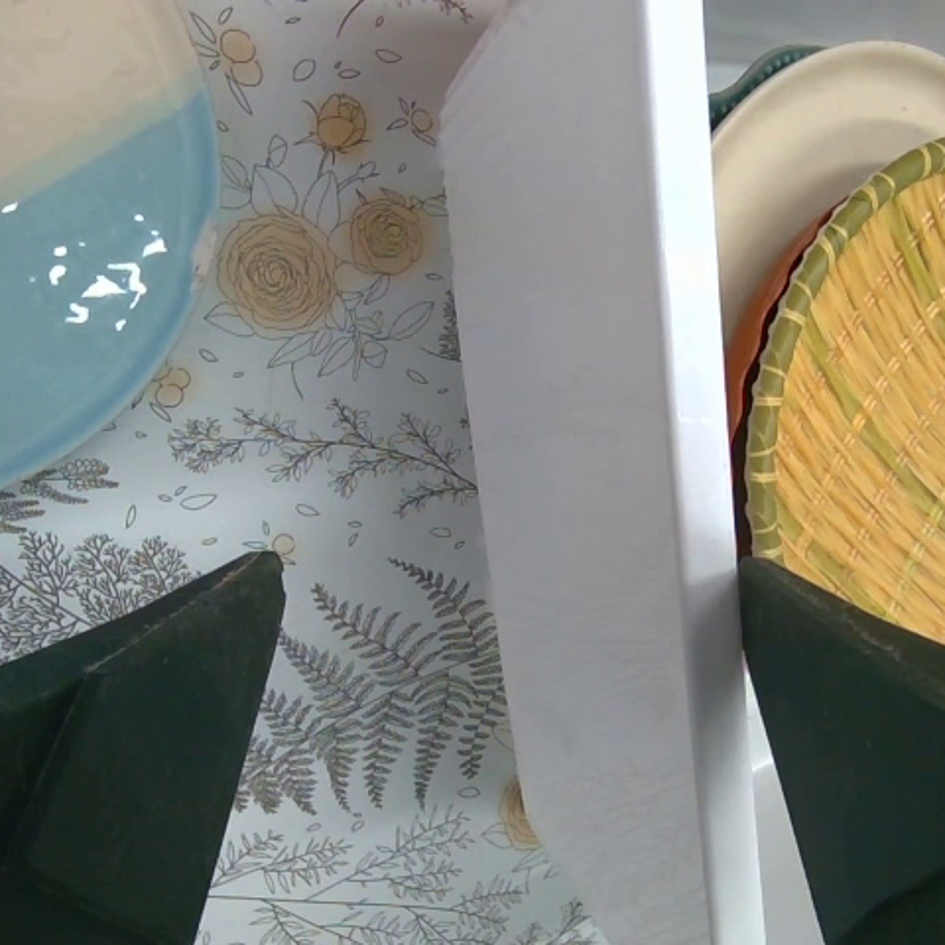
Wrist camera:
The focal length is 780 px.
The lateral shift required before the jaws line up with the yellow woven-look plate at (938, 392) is 142 millimetres right.
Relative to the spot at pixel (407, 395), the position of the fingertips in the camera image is lower.
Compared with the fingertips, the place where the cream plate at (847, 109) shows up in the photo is higher.
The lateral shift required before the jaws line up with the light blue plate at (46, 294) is 140 millimetres left.
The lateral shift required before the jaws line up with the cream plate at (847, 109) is 101 millimetres right.
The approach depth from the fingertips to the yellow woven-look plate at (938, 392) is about 105 millimetres.
